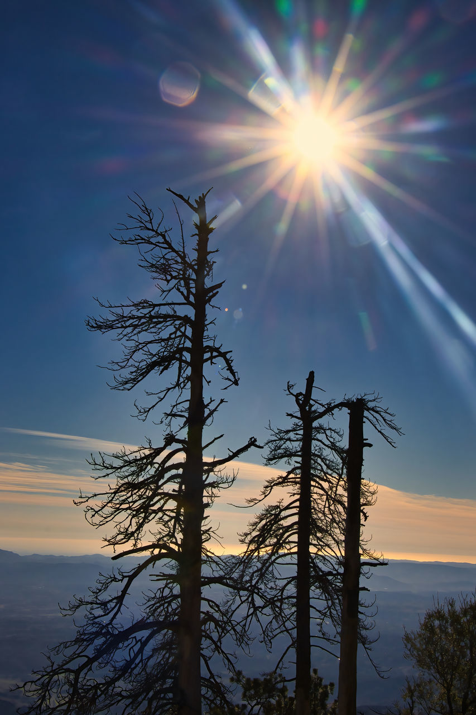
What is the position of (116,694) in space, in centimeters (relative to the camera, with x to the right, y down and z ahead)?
(-207, 574, 826)

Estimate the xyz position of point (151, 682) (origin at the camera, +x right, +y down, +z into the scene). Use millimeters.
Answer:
(-1526, 5736, 8531)

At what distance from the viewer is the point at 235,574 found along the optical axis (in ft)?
45.0

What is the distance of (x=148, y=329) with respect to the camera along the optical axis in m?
10.5

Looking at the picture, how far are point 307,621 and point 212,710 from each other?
169 inches

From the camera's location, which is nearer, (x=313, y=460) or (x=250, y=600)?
(x=250, y=600)

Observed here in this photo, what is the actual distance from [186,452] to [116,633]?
3.36m

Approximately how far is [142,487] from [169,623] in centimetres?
245

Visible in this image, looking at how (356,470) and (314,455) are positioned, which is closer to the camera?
(356,470)

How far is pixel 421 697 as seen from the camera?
31.1 m

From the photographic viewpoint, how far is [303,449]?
53.1ft

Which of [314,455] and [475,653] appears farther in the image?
[475,653]

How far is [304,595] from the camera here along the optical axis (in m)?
14.6

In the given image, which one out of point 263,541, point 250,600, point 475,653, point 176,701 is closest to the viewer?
point 176,701

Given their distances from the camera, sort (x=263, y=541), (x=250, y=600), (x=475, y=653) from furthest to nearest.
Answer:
(x=475, y=653) > (x=263, y=541) > (x=250, y=600)

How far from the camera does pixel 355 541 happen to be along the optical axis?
366 inches

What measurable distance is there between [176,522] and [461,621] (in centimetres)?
2924

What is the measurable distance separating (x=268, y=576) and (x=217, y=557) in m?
4.73

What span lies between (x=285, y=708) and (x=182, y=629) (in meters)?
17.5

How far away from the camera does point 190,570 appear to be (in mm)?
9047

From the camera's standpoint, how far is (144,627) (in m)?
8.74

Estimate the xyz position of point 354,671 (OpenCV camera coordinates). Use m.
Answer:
(2.16, 5.84, 8.99)

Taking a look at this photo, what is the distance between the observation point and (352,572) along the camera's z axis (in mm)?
9078
